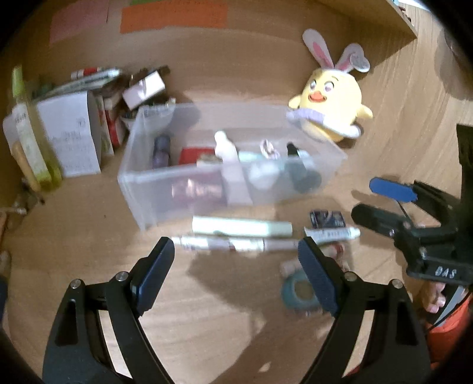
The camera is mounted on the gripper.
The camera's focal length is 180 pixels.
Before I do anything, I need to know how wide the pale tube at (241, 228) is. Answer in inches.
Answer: 0.7 in
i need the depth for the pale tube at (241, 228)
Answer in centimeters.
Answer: 18.5 cm
